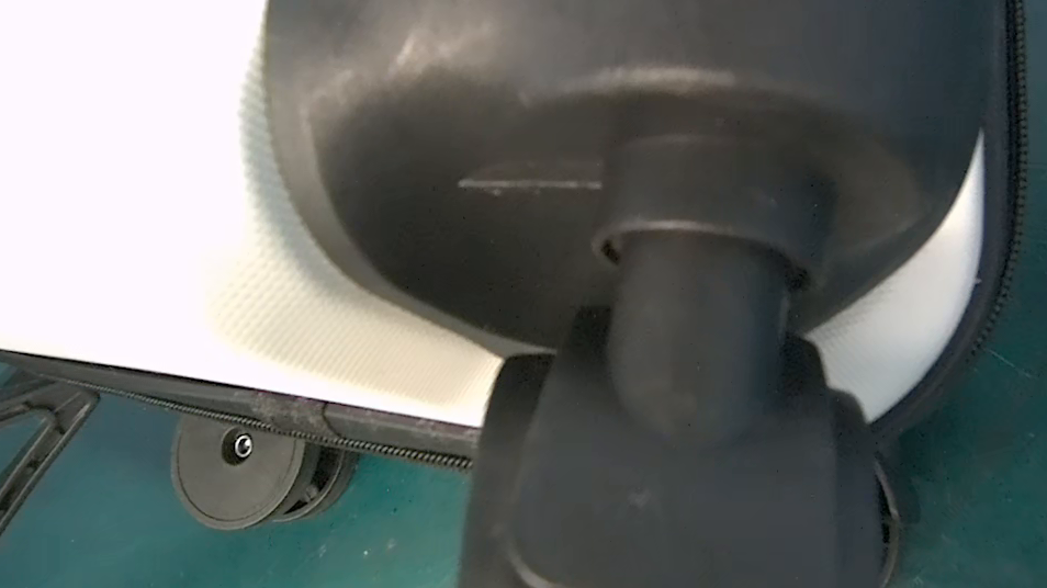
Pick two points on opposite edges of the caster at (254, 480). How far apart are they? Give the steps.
Actual span: about 6.4 cm
Edges: (172, 466), (338, 496)
Apparent span = sqrt((338 - 172)^2 + (496 - 466)^2) = 169 px
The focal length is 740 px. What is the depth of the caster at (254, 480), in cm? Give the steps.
Distance = focal length * actual span / apparent span = 740 * 6.4 / 169 = 28.0 cm
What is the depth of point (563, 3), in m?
0.07
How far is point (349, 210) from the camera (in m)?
0.08
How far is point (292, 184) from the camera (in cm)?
8.4
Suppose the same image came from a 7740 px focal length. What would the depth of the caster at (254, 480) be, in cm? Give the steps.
Distance = focal length * actual span / apparent span = 7740 * 6.4 / 169 = 293.1 cm
